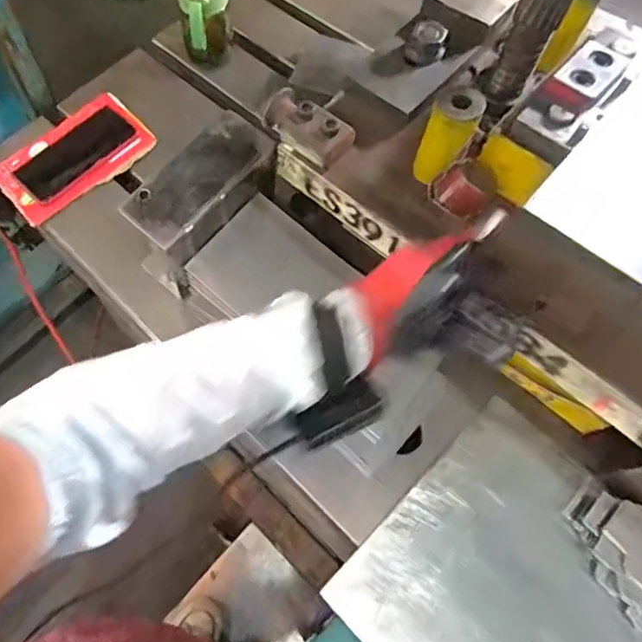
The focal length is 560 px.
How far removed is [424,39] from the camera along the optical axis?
22.76 inches

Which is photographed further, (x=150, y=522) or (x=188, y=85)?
(x=150, y=522)

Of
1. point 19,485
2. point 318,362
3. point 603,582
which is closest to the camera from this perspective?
point 19,485

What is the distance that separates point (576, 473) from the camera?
605 mm

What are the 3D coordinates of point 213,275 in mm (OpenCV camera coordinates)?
(-119, -52, 600)

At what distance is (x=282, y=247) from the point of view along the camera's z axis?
0.65 m

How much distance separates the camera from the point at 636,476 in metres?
0.54

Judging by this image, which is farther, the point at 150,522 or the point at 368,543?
the point at 150,522

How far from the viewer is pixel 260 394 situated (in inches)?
14.51

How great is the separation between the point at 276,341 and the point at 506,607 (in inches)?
14.00

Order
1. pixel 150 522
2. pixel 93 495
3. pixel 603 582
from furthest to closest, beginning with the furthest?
1. pixel 150 522
2. pixel 603 582
3. pixel 93 495

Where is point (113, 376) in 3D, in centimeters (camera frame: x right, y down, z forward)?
(-12.9, 3.3, 33.7)

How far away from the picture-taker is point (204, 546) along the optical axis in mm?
1316

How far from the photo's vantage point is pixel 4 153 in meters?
0.70

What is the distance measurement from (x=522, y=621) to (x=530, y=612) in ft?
0.04

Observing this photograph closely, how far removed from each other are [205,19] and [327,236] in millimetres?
334

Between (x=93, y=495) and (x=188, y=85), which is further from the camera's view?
(x=188, y=85)

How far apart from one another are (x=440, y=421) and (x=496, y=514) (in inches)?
3.67

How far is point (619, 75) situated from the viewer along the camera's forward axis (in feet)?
1.64

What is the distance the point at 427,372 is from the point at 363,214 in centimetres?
17.9

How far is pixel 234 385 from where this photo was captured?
0.36 meters

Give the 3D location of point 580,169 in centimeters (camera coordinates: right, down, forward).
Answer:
(20.2, -12.5, 47.6)

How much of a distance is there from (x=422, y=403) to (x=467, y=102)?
0.29 m
